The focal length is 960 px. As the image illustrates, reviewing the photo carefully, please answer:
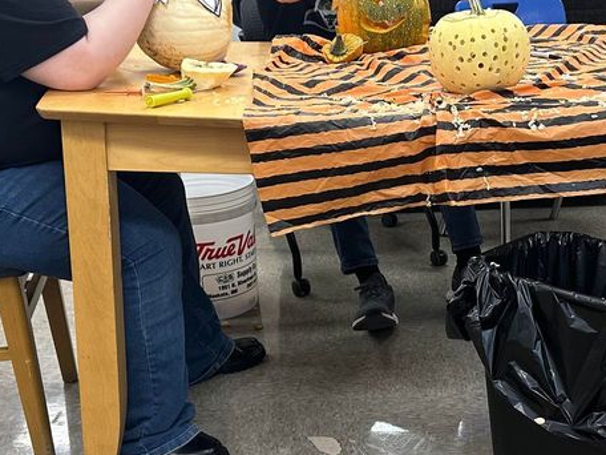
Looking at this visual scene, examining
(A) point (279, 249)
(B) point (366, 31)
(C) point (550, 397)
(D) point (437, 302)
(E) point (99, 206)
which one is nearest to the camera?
(C) point (550, 397)

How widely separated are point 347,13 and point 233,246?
720 millimetres

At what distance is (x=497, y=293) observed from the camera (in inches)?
56.1

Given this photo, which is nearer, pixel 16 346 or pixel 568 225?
pixel 16 346

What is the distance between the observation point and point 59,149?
1791 millimetres

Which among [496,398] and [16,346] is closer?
[496,398]

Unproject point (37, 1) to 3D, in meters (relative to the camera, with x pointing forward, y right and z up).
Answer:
(1.61, -0.41, 0.35)

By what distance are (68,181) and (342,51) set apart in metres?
0.59

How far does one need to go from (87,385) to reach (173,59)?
1.93 ft

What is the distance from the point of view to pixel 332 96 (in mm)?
1595

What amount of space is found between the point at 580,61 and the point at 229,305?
1129 millimetres

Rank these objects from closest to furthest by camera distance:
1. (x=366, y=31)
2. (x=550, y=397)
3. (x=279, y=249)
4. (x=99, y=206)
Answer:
(x=550, y=397) → (x=99, y=206) → (x=366, y=31) → (x=279, y=249)

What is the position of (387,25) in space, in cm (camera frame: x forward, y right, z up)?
(193, 17, 40)

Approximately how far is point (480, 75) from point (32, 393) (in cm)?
102

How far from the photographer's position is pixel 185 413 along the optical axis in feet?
6.14

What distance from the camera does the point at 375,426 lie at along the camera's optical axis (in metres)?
1.98

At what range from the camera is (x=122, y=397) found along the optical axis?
180 cm

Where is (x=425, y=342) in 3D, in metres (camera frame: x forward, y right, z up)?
(2.36, 0.30, -0.28)

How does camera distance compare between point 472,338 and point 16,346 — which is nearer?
point 472,338

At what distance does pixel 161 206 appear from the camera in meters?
2.09

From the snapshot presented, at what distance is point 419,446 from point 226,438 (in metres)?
0.39

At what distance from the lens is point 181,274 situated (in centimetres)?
195

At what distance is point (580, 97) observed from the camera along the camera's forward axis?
4.85 ft
